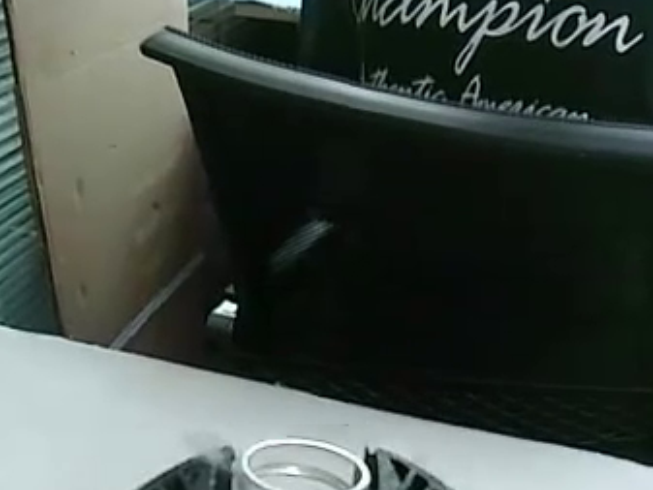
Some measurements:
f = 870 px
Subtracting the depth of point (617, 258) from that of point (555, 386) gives 0.117 m.
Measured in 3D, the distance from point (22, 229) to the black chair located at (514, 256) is 0.882 m.
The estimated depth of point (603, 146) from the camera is 0.540 m.
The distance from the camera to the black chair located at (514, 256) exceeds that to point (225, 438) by 0.110 m.
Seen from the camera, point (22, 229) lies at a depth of 1.306 m.
